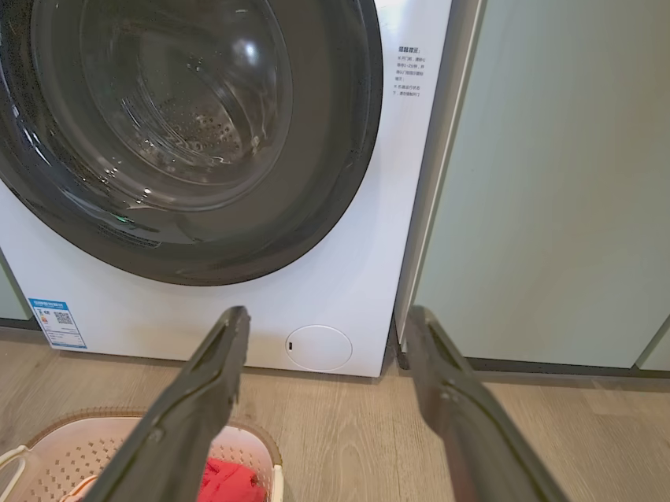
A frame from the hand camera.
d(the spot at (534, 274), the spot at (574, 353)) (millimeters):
203
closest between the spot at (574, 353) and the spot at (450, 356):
spot at (450, 356)
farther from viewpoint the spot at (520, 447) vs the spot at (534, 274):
spot at (534, 274)
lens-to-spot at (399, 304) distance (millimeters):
626
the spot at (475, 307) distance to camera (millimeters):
613
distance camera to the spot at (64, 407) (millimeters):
616
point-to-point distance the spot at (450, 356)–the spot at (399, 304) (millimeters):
543
